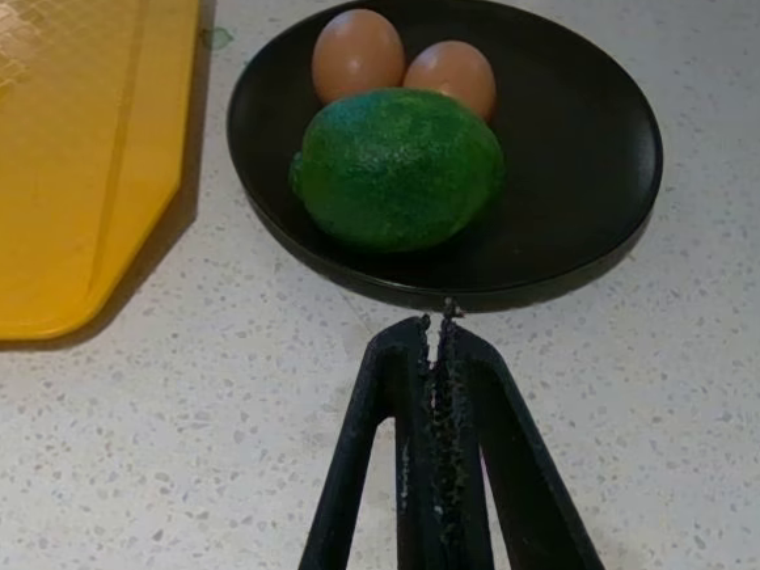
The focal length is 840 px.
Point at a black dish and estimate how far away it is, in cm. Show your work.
Location: (579, 143)
Edge pixels: (227, 144), (662, 157)
Apparent size = sqrt((662 - 227)**2 + (157 - 144)**2) = 435 px
Real size ~ 19.9 cm
Depth = focal length * real size / apparent size = 840 * 19.9 / 435 = 38.4 cm
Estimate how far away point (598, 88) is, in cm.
41.3
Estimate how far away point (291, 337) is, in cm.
34.5
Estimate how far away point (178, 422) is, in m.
0.322
